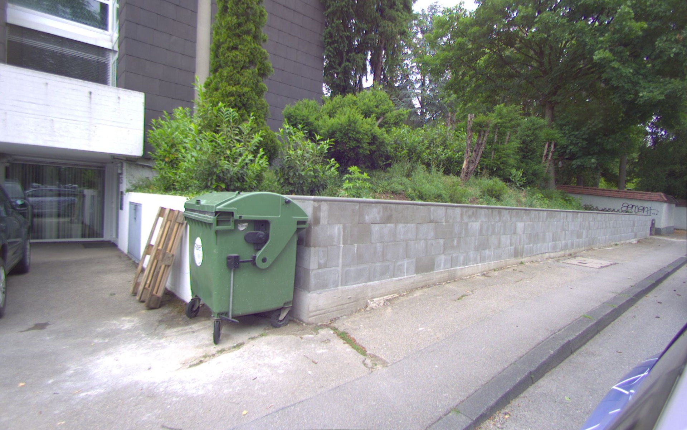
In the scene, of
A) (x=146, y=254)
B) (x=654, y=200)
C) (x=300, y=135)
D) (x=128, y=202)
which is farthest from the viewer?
(x=654, y=200)

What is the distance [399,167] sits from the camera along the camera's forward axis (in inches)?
330

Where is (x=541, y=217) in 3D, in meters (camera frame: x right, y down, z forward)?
(4.79, 0.15, 8.38)

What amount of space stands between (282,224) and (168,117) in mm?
5396

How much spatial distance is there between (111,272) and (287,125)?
384 cm

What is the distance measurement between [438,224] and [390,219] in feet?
3.77

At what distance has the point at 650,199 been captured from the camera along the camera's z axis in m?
19.8

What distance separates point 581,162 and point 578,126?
1.72 m

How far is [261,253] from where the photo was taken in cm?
355

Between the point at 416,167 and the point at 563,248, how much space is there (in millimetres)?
4588

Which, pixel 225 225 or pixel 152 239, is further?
pixel 152 239

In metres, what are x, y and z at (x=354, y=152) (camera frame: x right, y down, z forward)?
(0.32, -1.14, 7.18)

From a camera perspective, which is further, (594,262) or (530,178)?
(530,178)

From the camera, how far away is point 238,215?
335cm

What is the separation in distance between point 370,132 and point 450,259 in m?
2.85

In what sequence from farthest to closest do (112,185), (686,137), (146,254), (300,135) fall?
(686,137) > (112,185) > (300,135) > (146,254)

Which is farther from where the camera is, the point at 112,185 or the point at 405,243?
the point at 112,185

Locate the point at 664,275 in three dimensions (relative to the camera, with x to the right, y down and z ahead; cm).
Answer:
(697, 132, 758)

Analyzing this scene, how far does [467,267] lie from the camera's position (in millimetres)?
6303

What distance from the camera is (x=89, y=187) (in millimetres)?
9580

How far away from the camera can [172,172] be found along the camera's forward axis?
6.29 metres

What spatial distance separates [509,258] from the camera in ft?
24.4

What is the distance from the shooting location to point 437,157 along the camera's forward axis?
11.8 metres
